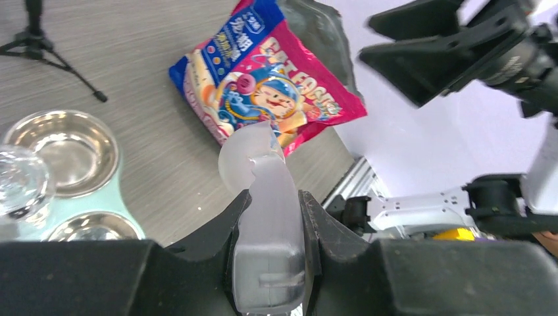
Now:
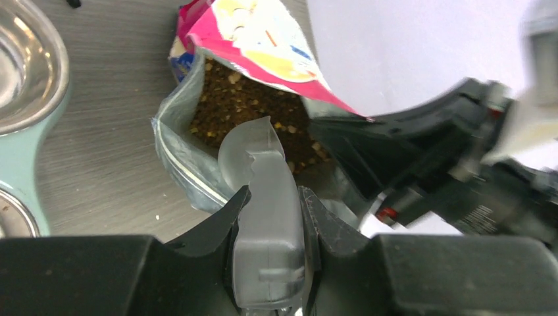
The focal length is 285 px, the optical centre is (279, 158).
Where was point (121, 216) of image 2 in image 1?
[177, 214]
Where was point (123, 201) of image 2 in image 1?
[175, 204]
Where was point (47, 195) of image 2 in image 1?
[133, 213]
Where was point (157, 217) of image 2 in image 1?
[200, 208]
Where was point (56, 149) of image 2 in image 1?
[128, 186]
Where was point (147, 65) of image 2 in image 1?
[157, 116]
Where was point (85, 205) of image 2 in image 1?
[154, 213]
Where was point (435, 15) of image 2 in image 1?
out of view
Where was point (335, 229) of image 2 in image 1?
on the gripper
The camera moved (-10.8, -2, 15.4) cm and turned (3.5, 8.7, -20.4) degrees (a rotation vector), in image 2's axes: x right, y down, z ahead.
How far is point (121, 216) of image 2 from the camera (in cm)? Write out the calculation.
Match in image 1: (177, 214)
Lens distortion: small
Without the rotation = (177, 214) rotated by (-3.5, -8.7, 20.4) degrees = (106, 186)
Disparity in y = 186 - 216 = -30 px
Pixels from centre = 186 - 158 = 28 px
Depth = (focal length * move down - pixels from centre * move ahead) / disparity = (285 * (-2) - 28 * 15.4) / (-30) = (-570 - 431.2) / (-30) = -1001.2 / (-30) = 33.4 cm
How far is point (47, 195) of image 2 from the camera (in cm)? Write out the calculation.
Match in image 1: (133, 213)
Lens distortion: small
Without the rotation = (133, 213) rotated by (-3.5, -8.7, 20.4) degrees = (58, 169)
Disparity in y = 169 - 195 = -26 px
Pixels from centre = 169 - 158 = 11 px
Depth = (focal length * move down - pixels from centre * move ahead) / disparity = (285 * (-2) - 11 * 15.4) / (-26) = (-570 - 169.4) / (-26) = -739.4 / (-26) = 28.4 cm
